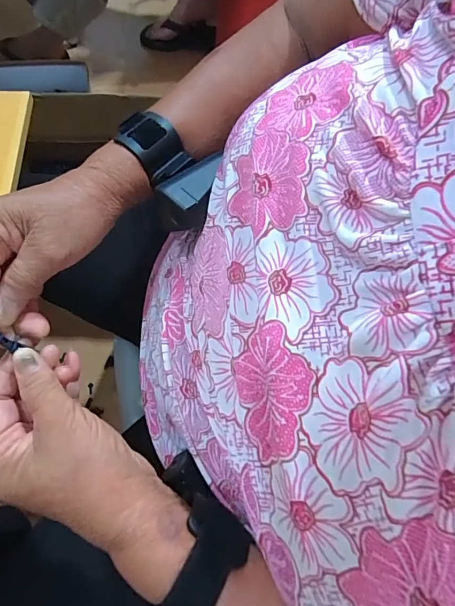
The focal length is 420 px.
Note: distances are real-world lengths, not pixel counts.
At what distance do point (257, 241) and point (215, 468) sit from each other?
0.149 m

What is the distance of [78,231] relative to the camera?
0.824 feet

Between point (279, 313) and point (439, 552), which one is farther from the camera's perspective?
point (279, 313)

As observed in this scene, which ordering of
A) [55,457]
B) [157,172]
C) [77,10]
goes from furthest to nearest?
[77,10]
[157,172]
[55,457]

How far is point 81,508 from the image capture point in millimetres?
229

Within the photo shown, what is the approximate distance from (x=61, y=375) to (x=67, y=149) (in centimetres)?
66.9

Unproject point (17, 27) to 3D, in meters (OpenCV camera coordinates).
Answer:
(-0.695, -0.916, 1.195)

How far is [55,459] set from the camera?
0.229 metres

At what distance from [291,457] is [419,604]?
0.185 feet

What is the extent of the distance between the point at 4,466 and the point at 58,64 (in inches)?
37.95

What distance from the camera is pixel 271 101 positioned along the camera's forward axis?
229mm

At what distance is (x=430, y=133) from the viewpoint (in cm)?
17.2

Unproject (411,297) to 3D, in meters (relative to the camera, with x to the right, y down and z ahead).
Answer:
(0.065, -0.005, 0.172)

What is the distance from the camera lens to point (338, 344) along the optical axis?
0.644ft

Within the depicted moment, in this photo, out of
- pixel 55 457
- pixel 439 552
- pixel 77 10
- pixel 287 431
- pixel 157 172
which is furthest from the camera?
pixel 77 10

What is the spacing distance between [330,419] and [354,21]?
0.763 feet

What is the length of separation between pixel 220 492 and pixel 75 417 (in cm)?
10.3

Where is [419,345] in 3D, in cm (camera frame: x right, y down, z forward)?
(6.4, 1.2, 16.6)

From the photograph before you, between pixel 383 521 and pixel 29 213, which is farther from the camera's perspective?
pixel 29 213

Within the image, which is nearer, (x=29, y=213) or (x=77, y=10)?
(x=29, y=213)

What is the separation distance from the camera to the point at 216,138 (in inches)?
11.73

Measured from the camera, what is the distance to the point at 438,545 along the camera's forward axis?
0.162 metres

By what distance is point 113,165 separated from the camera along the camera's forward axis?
26.3 centimetres
